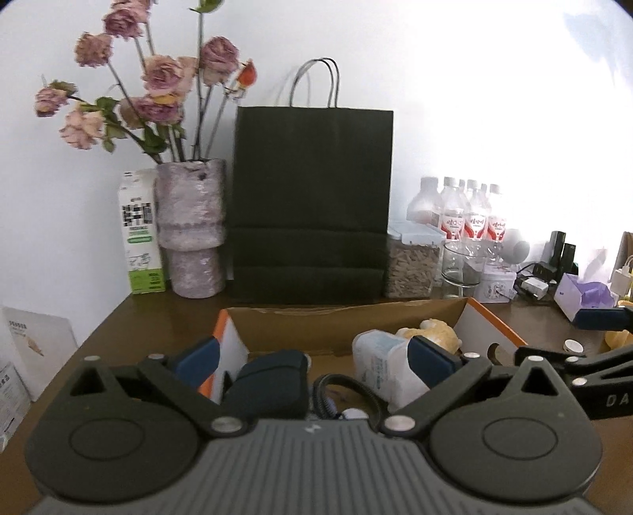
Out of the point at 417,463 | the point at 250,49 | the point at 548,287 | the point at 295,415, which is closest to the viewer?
the point at 417,463

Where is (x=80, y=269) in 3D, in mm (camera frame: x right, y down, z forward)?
(-599, 11, 585)

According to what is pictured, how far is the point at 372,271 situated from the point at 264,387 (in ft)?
1.073

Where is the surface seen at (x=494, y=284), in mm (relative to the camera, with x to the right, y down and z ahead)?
(353, 38, 501)

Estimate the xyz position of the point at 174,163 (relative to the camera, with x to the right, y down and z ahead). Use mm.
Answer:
(-221, -161, 410)

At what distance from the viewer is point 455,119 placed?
1.703 ft

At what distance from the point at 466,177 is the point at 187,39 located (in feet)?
2.174

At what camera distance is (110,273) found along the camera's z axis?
592mm

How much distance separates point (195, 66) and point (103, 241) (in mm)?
468

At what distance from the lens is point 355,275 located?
1.632ft

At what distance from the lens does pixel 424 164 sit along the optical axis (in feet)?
1.820

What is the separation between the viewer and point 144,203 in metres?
0.459

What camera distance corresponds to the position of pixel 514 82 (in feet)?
1.581

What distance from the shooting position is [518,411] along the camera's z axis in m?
0.054

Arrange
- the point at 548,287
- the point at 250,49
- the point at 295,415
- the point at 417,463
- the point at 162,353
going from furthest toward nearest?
1. the point at 548,287
2. the point at 250,49
3. the point at 162,353
4. the point at 295,415
5. the point at 417,463

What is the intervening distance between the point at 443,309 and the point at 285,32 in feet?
1.864

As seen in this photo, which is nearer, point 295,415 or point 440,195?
point 295,415

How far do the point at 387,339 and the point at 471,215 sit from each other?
0.411 metres

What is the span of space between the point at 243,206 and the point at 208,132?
186mm

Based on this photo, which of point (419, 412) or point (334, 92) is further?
point (334, 92)

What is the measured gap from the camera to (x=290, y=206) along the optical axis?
18.16 inches

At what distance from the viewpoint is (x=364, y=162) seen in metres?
0.437

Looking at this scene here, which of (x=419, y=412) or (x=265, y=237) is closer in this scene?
(x=419, y=412)
